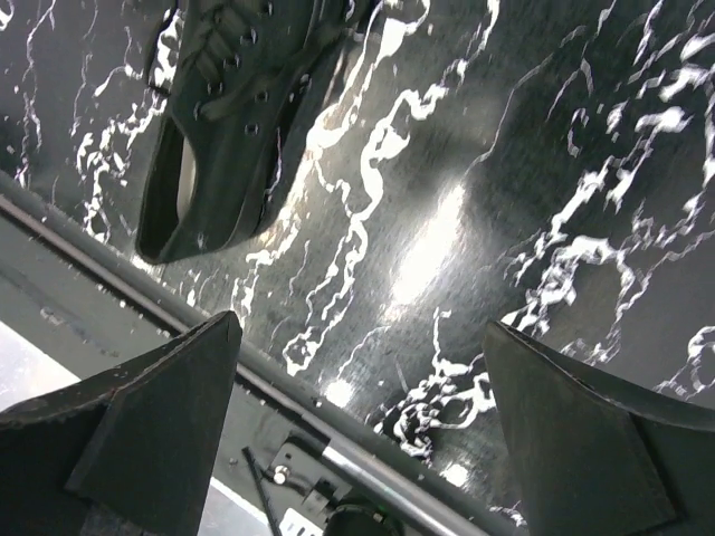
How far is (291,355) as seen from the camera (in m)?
0.357

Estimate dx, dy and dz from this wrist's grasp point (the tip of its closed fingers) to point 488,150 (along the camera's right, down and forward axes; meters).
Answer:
(0.078, -0.093, 0.113)

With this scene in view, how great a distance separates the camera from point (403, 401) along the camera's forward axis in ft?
1.107

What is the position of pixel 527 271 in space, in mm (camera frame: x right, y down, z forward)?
(105, -1, 277)

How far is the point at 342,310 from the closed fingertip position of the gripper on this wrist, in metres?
0.180

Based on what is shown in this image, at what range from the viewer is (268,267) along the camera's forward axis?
33.7 centimetres

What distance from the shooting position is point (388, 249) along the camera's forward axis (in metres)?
0.302

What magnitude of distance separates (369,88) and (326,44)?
0.117 ft

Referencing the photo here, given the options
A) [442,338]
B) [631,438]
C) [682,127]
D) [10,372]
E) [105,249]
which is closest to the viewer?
[631,438]

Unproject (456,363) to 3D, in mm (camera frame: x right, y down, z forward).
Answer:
(68, 65, 313)

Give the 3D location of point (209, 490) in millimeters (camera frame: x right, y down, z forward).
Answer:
(-155, 221, 440)

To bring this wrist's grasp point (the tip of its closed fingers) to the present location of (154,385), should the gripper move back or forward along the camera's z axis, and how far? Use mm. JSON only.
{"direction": "back", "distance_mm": 56}

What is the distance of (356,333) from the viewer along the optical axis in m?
0.331

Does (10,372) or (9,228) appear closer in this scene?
(9,228)

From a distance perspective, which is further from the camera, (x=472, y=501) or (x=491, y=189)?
(x=472, y=501)

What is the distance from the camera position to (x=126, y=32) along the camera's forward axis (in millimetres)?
311

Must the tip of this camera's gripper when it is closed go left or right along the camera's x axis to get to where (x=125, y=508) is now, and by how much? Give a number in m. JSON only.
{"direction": "left", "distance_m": 0.043}

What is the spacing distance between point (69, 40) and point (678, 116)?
0.412 metres

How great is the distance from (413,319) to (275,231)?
0.395ft

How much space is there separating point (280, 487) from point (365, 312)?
0.195 metres

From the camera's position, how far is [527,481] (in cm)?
11.0

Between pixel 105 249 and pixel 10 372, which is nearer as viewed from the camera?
pixel 105 249

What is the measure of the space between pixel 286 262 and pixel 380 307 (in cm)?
7.8

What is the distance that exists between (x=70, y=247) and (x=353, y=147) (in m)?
0.296

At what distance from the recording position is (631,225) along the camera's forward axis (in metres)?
0.251

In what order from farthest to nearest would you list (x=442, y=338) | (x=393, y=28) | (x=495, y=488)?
1. (x=495, y=488)
2. (x=442, y=338)
3. (x=393, y=28)

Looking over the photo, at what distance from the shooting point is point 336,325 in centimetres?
33.5
